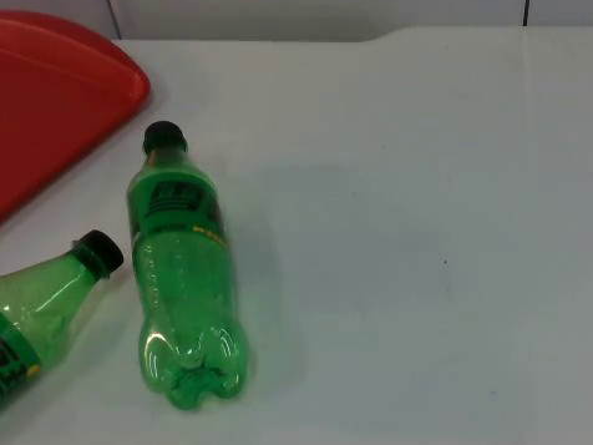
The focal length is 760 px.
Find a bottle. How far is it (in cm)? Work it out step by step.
Position in the image: (192, 342)
Edges: (135, 272), (229, 255)
Apparent size = sqrt((229 - 135)^2 + (272 - 255)^2) = 96 px
Actual size ≈ 5.7 cm
Depth = focal length * actual size / apparent size = 760 * 5.7 / 96 = 45.1 cm
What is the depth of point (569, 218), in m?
0.557
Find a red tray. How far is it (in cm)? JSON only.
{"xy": [70, 86], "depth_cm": 66.6}
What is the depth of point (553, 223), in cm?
55.3
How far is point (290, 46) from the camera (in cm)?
71.0
